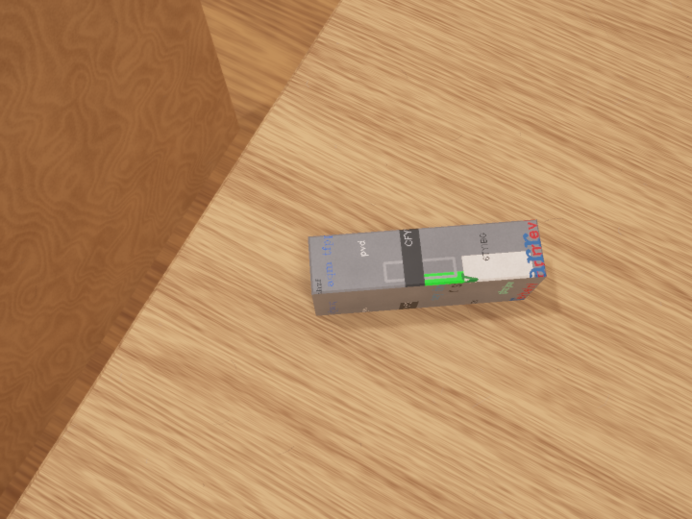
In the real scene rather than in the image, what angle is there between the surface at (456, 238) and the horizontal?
roughly 0°
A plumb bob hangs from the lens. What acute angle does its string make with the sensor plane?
roughly 72°
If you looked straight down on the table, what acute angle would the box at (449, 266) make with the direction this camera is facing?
roughly 86°
